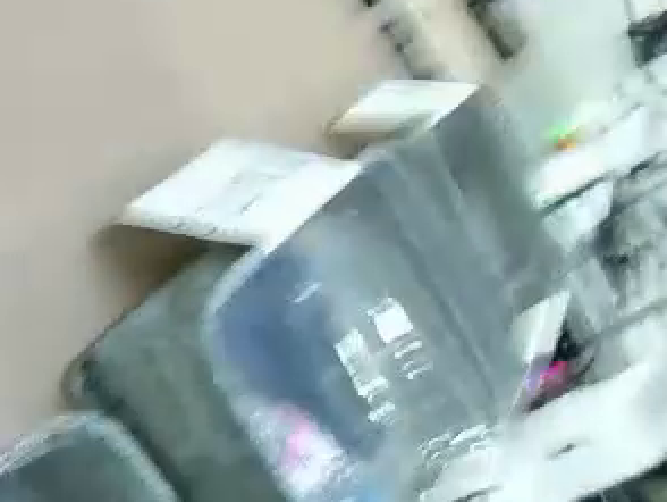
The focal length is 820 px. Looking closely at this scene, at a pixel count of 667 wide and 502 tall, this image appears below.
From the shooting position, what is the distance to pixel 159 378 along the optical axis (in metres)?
0.39

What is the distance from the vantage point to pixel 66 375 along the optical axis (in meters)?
0.44

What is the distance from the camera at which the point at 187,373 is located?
1.265 feet

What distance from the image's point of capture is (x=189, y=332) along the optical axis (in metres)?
0.38

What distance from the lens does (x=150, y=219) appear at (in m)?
0.51

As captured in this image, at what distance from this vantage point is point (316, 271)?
2.114 feet

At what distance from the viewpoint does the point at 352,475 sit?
0.58m
